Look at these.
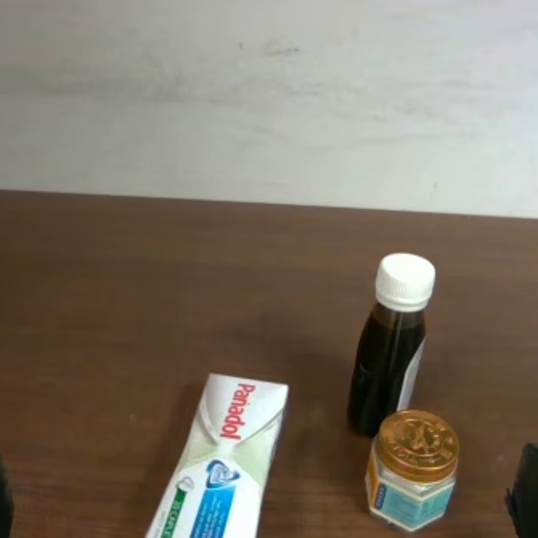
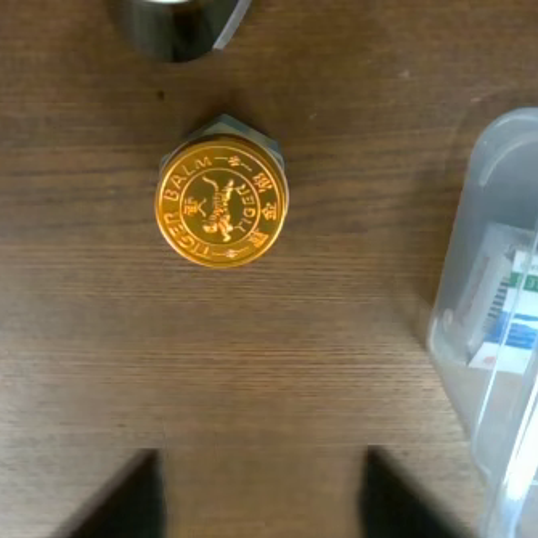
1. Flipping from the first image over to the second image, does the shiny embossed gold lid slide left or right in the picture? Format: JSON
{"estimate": "left"}
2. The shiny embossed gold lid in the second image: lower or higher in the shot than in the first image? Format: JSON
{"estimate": "higher"}
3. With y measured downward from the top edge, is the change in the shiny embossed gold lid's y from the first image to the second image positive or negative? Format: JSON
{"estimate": "negative"}
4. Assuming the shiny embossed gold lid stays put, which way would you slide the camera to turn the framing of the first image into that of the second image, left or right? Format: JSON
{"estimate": "right"}
